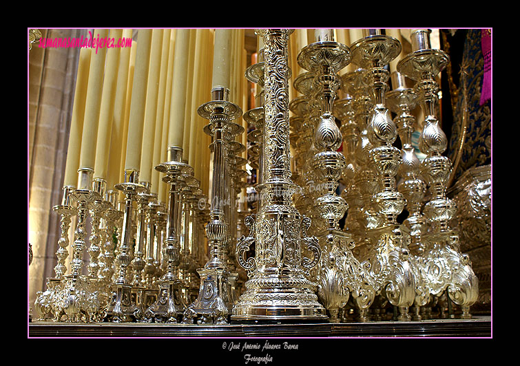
The silver candlestick at pixel (x=277, y=214) appears at a camera distance of 5.5 feet.
The length of the candlestick base at pixel (x=392, y=267) is about 0.8 feet.
Taking depth into account, the silver candlestick at pixel (x=277, y=214) and the candlestick base at pixel (x=392, y=267) are 1.2 feet apart.
